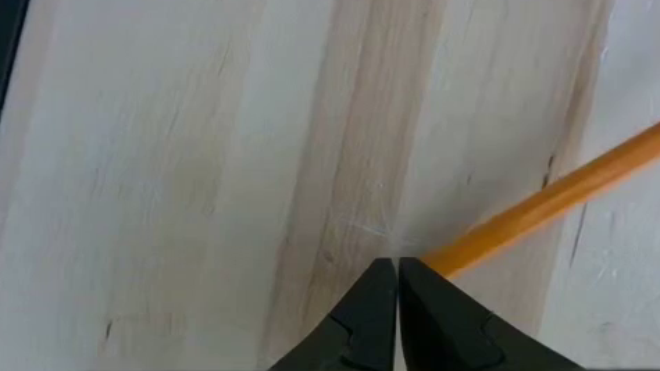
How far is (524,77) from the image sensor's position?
113 mm

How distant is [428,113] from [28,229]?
9.8 cm

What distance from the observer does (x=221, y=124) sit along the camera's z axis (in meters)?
0.11

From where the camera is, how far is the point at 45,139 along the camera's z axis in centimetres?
10.9

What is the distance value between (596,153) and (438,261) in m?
0.05

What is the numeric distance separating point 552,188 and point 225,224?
8.2 centimetres

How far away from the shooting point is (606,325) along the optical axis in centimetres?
11.2

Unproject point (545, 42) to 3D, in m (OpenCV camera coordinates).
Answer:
(0.055, -0.036, 0.113)

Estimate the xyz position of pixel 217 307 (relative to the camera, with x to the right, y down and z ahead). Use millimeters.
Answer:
(-27, 29, 109)

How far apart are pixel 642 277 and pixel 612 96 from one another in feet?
0.16

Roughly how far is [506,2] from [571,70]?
2.4 cm

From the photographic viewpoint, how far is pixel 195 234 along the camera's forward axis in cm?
10.9

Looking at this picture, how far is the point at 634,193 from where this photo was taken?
0.11m

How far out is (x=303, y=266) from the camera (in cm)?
11.0

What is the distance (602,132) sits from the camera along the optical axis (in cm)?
11.3

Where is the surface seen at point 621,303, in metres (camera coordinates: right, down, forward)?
(0.077, 0.031, 0.112)

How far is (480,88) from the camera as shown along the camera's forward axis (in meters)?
0.11

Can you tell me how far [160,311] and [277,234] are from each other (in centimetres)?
3.3
